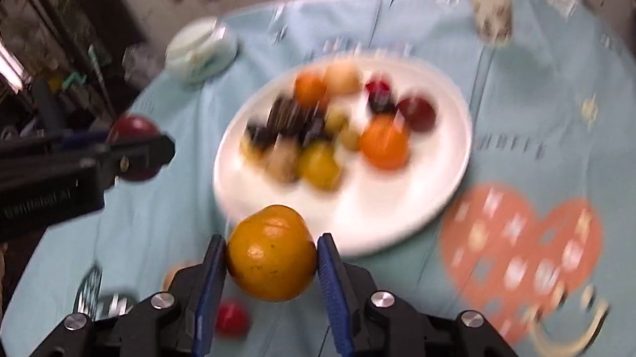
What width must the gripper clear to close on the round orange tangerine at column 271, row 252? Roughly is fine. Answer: 3 centimetres.
